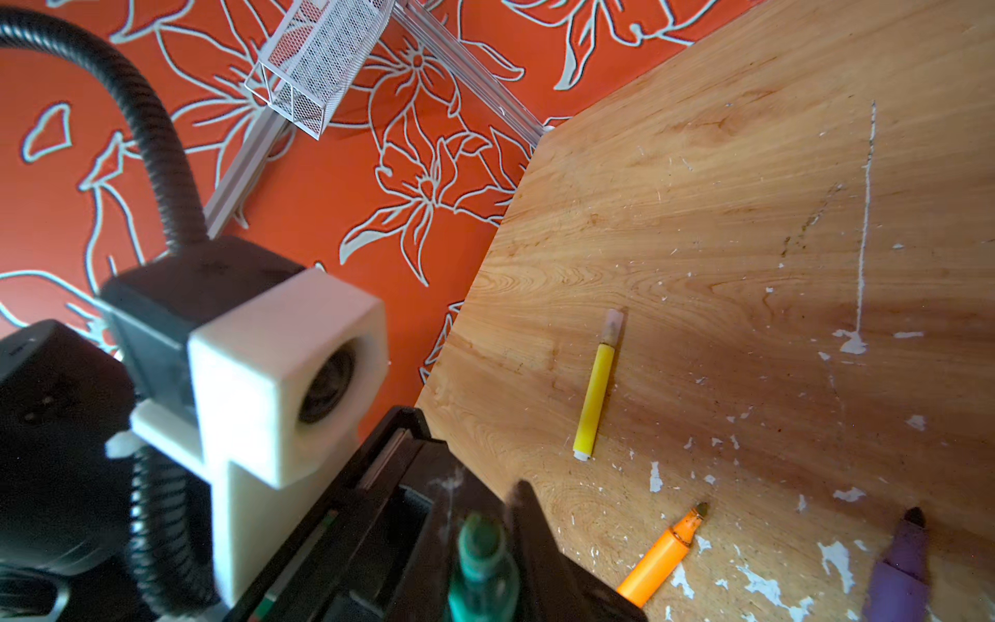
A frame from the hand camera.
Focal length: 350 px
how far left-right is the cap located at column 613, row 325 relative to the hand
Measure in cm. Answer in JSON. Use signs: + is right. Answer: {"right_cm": 12.7}
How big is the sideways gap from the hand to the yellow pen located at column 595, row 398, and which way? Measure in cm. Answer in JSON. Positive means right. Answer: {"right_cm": 10.1}
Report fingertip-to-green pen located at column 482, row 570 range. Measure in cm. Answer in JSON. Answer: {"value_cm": 3.1}
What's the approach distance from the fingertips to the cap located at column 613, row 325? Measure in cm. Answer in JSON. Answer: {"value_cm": 22.9}
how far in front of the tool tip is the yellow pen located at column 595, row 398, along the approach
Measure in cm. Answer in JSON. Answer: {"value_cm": 18.1}
